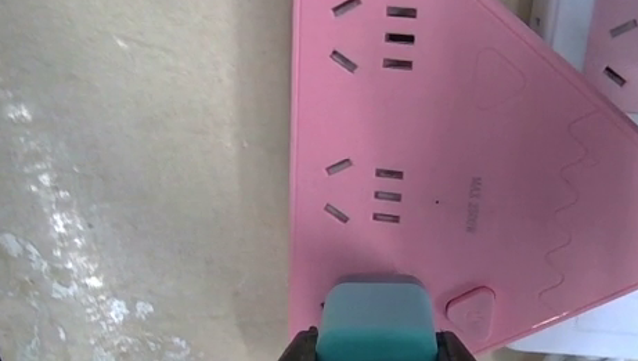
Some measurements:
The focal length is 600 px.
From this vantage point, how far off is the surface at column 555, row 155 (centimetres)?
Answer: Estimated at 14.9 centimetres.
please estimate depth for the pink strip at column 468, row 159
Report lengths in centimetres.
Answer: It's 15.4 centimetres away.
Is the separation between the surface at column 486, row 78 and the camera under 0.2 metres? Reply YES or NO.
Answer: YES
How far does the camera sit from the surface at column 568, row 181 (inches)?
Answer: Its depth is about 5.9 inches.
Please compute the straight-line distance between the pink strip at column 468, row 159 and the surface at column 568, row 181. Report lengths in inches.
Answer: Estimated: 1.0 inches.
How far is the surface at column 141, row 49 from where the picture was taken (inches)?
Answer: Around 7.2 inches.
